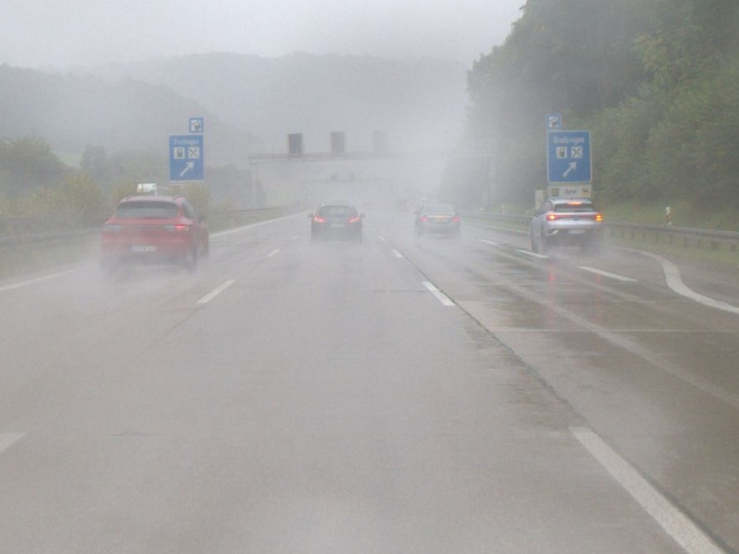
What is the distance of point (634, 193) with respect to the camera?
76733 millimetres

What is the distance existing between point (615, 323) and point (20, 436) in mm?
70020

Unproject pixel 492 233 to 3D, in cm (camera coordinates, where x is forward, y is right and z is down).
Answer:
(7770, 693, -233)

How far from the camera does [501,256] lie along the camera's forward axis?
7788 centimetres

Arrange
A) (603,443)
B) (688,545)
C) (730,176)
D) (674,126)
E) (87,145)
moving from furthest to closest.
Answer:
(87,145), (674,126), (730,176), (603,443), (688,545)

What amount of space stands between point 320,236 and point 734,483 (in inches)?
1525

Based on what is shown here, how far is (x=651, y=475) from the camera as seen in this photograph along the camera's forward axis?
25.8 feet

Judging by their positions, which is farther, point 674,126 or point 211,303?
point 211,303

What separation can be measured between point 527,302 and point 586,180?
24.2 ft

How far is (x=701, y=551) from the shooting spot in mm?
6177

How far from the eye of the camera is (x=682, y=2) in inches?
2649

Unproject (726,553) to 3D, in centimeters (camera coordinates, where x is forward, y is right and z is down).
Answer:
(613, 157, 115)

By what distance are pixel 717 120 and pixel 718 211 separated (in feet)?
26.6

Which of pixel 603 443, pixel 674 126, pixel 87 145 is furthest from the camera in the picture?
pixel 87 145

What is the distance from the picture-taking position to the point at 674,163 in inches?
2153

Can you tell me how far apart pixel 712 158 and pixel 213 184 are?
35.4 metres

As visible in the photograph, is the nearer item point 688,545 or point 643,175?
point 688,545

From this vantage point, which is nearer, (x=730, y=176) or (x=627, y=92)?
(x=730, y=176)

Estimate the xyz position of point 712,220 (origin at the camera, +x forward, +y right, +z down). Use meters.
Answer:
(52.16, 12.98, -2.04)

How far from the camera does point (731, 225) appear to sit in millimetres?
49765

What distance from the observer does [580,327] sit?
77.5 metres

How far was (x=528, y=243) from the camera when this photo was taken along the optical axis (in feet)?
255

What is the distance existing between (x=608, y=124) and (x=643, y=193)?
13.7 feet
